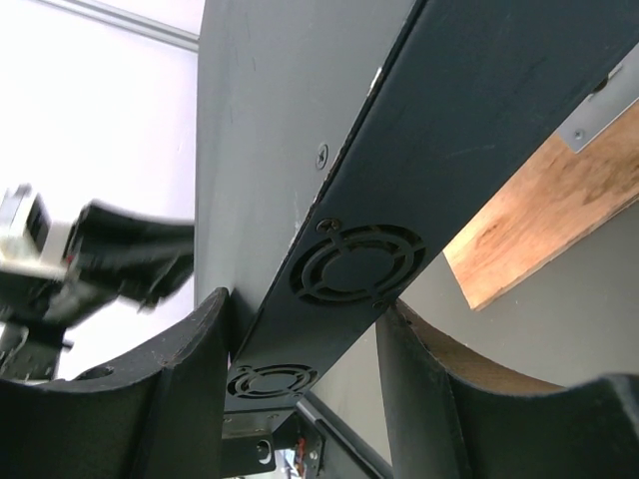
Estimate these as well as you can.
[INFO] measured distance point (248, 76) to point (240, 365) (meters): 0.114
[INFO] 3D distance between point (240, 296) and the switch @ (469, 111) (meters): 0.094
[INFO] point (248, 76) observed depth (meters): 0.160
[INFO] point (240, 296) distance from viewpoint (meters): 0.134
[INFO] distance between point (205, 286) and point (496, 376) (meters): 0.166
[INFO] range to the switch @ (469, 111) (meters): 0.070
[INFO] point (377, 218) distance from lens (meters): 0.089
